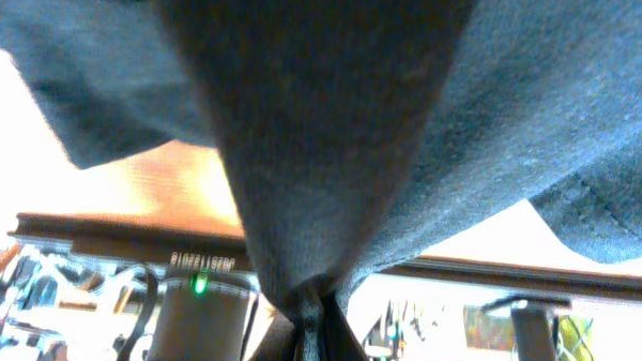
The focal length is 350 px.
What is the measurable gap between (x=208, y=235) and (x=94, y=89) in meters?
0.153

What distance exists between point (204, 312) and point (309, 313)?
7.07 inches

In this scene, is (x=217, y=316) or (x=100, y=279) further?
(x=100, y=279)

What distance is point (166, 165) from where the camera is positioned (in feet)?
0.571

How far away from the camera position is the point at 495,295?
26.9 centimetres

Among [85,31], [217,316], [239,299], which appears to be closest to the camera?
[85,31]

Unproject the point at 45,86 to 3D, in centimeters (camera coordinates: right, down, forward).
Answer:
(-9.3, -3.2, 11.4)

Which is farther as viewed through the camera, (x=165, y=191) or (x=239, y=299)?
(x=239, y=299)

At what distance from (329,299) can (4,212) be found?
0.304 meters

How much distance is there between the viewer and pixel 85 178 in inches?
7.68

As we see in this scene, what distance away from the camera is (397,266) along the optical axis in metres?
0.263

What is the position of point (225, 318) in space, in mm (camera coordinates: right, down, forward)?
(-67, 96, 239)

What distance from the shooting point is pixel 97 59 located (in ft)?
0.365

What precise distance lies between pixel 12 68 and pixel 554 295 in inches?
13.18

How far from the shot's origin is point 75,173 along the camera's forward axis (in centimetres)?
18.9

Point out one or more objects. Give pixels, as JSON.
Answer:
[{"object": "cloth", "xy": [324, 118]}]

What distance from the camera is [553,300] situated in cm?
26.4

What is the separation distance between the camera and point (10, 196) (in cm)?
23.2
